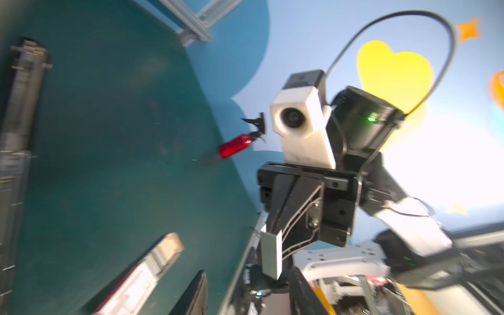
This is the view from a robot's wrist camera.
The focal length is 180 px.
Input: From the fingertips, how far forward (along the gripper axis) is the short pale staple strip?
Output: Projected onto the approach axis, the distance from the fingertips to the short pale staple strip comes to 24 mm.
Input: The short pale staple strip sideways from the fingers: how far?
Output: For the fingers to line up with the short pale staple strip, the hand should shift 15 mm right.
